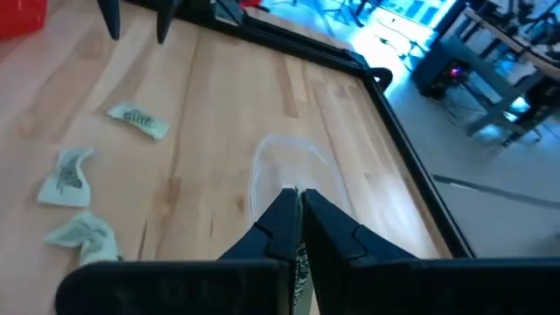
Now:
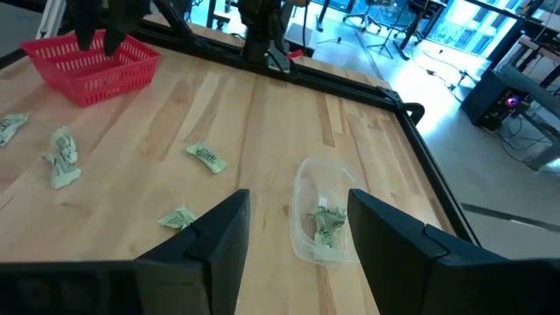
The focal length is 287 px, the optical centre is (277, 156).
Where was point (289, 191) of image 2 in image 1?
[244, 177]
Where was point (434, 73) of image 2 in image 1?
[387, 42]
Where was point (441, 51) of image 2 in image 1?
[393, 19]
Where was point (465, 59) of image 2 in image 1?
[414, 29]
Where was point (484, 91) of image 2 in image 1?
[432, 61]
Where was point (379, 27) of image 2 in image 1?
out of view
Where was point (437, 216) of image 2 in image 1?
[412, 197]
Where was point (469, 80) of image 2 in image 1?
[418, 50]
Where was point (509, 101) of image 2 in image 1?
[453, 71]
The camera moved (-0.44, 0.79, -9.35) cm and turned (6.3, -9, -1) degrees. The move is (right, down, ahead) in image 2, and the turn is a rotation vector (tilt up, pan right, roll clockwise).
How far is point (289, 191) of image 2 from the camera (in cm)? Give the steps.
Match in image 1: (244, 177)
Lens distortion: small
Corrected for the turn = (244, 177) rotated by (-6.3, 9, 1) degrees = (288, 209)
Parallax in y = 209 − 191 = 18 px
Pixels from centre = 209 − 156 = 53 px
Depth = (focal length × move down − pixels from centre × move ahead) / parallax = (287 × 0.79 − 53 × (-9.35)) / 18 = (226.73 − (-495.55)) / 18 = 722.28 / 18 = 40.1 cm
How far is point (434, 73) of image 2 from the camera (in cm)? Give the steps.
Match in image 1: (387, 42)
Lens distortion: small
Corrected for the turn = (387, 42) rotated by (-6.3, 9, 1) degrees = (439, 72)
Parallax in x = 439 − 434 = 5 px, too small to triangulate
Estimated depth ≈ 393.6 cm
